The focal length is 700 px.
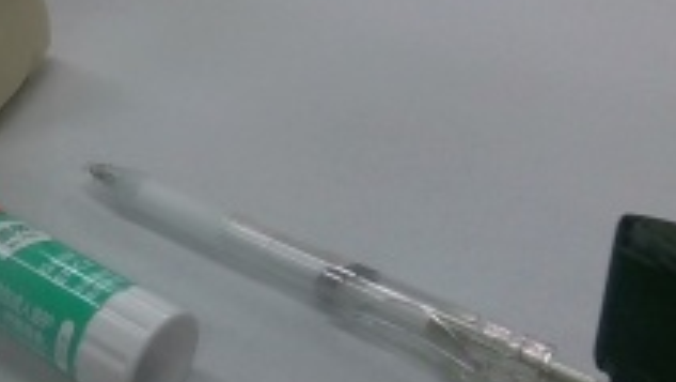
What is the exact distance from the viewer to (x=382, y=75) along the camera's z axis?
26.9 centimetres

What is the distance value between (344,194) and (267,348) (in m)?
0.06

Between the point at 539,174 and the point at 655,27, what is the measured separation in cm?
12.7

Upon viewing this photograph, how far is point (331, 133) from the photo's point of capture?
0.24m

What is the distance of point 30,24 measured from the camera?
0.23m

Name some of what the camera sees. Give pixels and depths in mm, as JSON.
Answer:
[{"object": "glue stick", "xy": [30, 287], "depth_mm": 142}]

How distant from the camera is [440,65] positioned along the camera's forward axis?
27.7 centimetres

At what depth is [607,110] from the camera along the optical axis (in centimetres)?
25.8

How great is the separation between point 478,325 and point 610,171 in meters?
0.09

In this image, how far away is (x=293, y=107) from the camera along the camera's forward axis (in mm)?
247

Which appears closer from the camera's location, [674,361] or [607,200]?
[674,361]

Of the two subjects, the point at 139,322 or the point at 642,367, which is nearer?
the point at 642,367

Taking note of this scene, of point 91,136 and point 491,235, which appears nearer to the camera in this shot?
point 491,235

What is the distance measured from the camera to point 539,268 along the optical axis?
19.4cm

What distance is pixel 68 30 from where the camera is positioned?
28.5 centimetres

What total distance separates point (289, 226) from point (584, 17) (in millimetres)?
186

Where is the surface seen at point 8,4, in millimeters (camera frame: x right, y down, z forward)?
(-109, -62, 216)

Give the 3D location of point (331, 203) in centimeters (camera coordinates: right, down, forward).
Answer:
(-0.3, 0.4, 20.8)
